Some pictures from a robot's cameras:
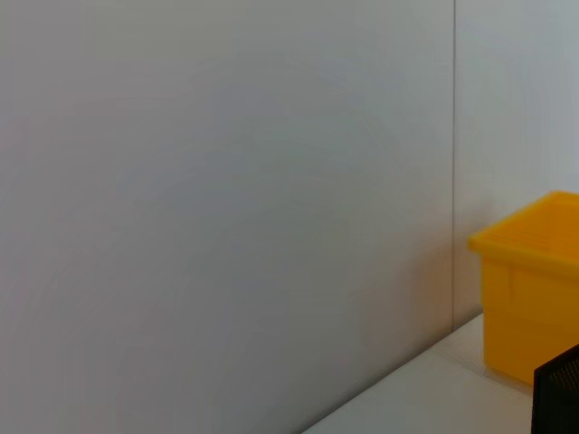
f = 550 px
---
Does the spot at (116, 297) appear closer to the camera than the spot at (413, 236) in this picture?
yes

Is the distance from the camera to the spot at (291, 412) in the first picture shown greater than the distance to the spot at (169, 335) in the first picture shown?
yes

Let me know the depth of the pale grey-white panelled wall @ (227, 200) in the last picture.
338 millimeters

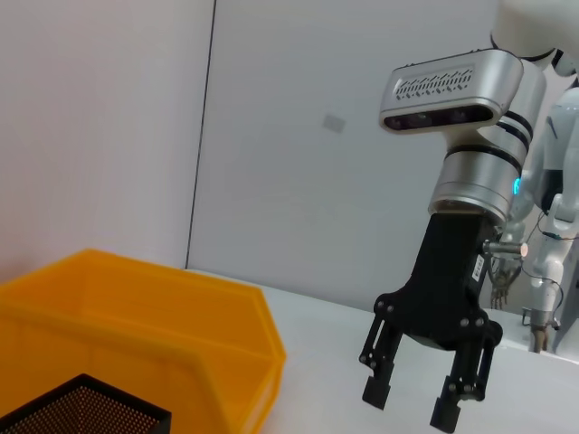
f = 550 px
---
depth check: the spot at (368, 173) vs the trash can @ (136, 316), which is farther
the spot at (368, 173)

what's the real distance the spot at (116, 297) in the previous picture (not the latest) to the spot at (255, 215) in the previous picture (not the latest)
100 millimeters

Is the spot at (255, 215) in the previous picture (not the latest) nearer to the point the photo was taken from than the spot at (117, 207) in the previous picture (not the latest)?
no

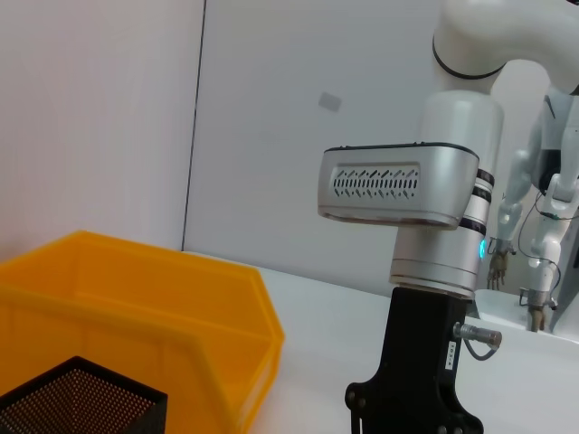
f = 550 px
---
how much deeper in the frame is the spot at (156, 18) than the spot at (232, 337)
165 millimeters

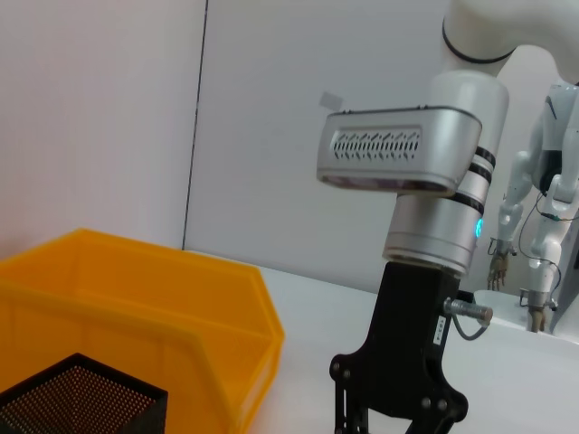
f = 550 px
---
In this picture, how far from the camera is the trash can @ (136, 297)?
522 millimeters

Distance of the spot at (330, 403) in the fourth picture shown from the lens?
518 millimeters

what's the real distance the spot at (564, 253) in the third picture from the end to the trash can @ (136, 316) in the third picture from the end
1611 millimeters

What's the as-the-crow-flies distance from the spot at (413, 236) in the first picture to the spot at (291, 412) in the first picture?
173 millimeters

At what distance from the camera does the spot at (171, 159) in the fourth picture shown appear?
778 millimeters

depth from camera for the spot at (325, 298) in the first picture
411 millimeters

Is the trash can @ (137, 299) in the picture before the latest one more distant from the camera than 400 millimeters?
yes

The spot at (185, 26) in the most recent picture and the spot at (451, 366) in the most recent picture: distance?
539 millimeters

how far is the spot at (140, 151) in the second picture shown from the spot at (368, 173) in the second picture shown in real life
311 millimeters

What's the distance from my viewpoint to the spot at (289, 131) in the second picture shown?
795 millimeters

